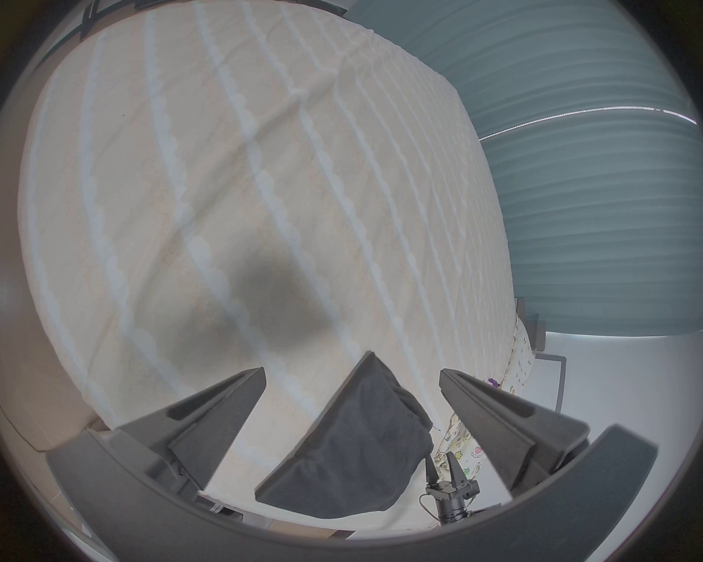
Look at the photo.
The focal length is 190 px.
Q: How far away from the viewer does point x=227, y=357 sit? (in centimetres)
A: It's 13.3 cm away.
Q: How far away from the viewer does point x=263, y=255 sit? (in centimetres)
A: It's 15.3 cm away.
Q: How far away from the viewer does point x=284, y=287 sit? (in centimetres)
A: It's 16.5 cm away.
Q: How far away from the viewer does point x=208, y=375 sit? (in centimetres)
A: It's 12.1 cm away.
Q: How far away from the viewer does point x=191, y=158 sit? (in centimetres)
A: It's 11.0 cm away.
